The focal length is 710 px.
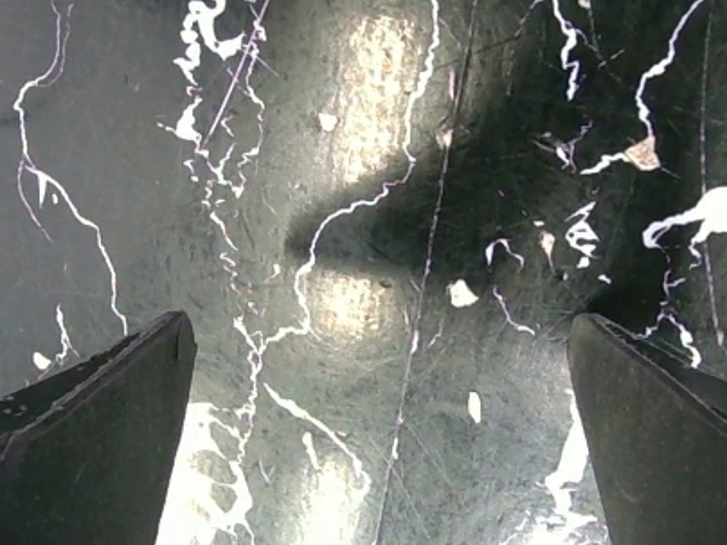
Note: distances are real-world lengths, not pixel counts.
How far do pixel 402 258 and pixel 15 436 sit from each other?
9.3 cm

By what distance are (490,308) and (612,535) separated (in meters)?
0.053

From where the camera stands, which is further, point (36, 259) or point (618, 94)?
point (36, 259)

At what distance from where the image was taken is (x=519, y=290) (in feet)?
0.502

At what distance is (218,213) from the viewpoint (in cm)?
17.5

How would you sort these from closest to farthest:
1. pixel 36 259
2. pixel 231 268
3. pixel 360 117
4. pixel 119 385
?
pixel 119 385, pixel 360 117, pixel 231 268, pixel 36 259

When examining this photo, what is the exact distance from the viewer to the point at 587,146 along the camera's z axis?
0.136 metres

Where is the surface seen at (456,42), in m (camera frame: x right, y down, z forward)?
(0.019, -0.046, 0.138)

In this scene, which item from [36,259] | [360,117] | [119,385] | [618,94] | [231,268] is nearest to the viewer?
[119,385]

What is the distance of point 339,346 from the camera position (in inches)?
6.93

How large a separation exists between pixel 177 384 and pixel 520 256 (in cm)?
7.5

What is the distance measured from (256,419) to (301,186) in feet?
0.228

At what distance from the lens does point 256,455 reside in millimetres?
200

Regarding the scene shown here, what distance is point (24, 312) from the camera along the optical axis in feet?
0.702

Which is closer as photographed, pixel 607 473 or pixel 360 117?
pixel 607 473

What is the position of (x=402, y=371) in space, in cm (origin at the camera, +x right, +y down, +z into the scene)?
(0.9, 2.4, 17.2)

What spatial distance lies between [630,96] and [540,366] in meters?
0.062

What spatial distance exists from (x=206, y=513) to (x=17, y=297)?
0.086 metres

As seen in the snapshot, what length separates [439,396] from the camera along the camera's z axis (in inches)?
6.71

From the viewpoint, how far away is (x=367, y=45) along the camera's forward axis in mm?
145

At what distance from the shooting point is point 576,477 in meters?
0.165

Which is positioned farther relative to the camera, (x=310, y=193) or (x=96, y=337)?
(x=96, y=337)

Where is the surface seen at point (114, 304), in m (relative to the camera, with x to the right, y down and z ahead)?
(-0.069, 0.009, 0.199)
